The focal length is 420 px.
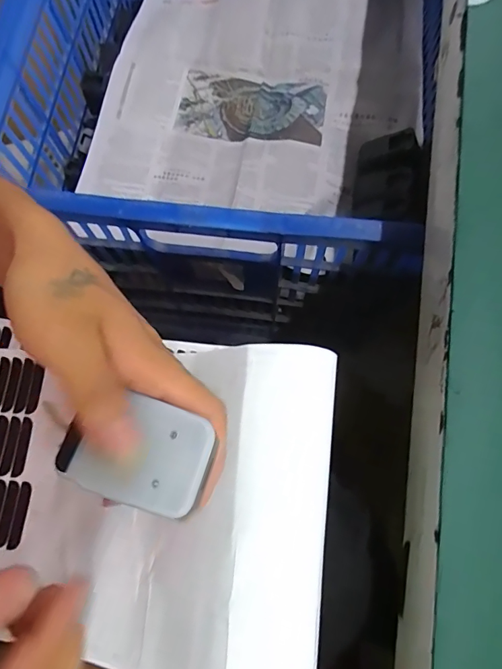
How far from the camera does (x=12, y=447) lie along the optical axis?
0.27m

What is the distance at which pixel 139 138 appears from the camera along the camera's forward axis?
0.50 m

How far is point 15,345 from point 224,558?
0.664 feet

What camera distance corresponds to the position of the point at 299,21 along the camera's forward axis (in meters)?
0.56

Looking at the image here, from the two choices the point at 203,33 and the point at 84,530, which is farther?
the point at 203,33

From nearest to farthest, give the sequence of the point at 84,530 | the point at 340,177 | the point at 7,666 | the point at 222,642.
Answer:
the point at 7,666 < the point at 222,642 < the point at 84,530 < the point at 340,177

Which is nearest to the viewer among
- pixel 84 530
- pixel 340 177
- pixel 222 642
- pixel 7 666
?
pixel 7 666

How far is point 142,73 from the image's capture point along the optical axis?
526mm

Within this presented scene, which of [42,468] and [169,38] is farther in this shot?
[169,38]

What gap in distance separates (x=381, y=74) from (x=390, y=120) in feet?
0.23

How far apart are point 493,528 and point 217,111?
511 millimetres

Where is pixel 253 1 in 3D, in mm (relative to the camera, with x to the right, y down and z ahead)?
(3, -449, 566)

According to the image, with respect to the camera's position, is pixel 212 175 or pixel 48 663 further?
pixel 212 175

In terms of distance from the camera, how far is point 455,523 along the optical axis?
0.21m

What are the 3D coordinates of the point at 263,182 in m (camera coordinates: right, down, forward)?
(0.014, -0.173, 0.480)

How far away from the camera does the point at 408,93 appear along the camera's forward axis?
0.51m

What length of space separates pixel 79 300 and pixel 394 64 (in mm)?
537

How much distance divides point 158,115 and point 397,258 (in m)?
0.34

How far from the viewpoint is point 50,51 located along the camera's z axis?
1.573 ft

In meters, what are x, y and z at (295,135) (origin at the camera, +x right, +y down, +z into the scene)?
(0.051, -0.232, 0.489)

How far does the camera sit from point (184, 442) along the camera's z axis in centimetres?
18.0

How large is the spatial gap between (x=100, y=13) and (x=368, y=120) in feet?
1.31

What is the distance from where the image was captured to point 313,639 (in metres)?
0.19
